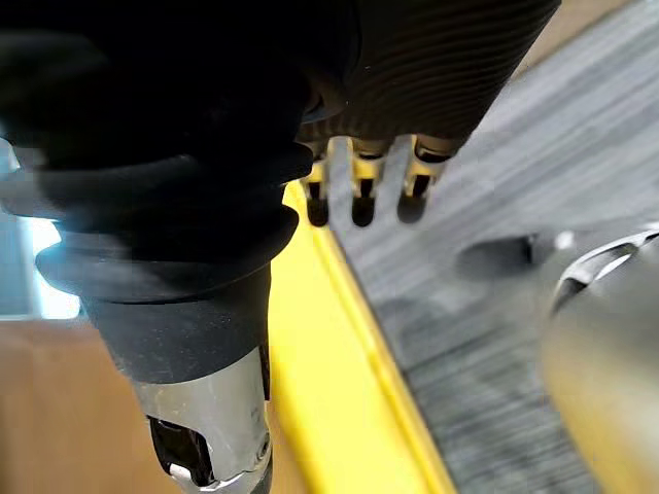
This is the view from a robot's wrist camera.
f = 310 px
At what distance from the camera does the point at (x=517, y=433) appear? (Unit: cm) Approximately 53 centimetres.
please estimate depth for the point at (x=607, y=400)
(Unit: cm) Approximately 14 centimetres.
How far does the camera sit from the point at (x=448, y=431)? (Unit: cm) Approximately 57 centimetres.
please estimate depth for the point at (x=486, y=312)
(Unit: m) Approximately 0.55 metres.
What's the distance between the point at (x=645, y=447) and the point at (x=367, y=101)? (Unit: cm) Approximately 18 centimetres.
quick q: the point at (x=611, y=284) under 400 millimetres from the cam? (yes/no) Yes.
